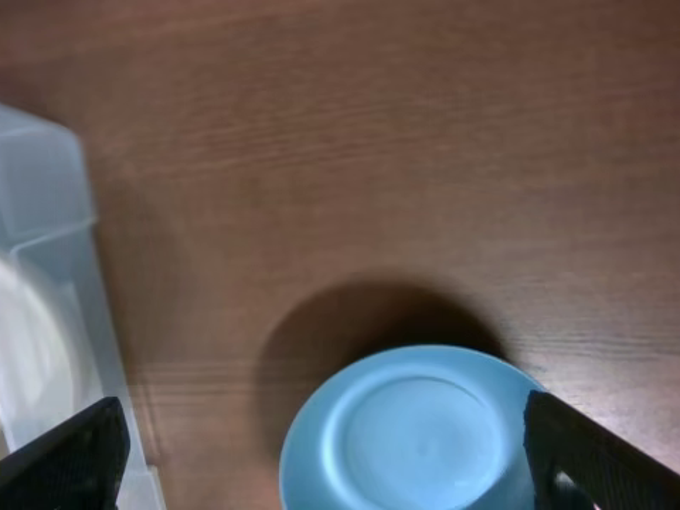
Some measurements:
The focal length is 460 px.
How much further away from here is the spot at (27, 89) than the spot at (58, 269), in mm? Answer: 43 mm
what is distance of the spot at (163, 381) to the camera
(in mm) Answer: 357 mm
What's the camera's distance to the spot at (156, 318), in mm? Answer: 350 mm
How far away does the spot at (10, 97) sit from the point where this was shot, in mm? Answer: 329 mm
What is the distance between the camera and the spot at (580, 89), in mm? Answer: 311 mm
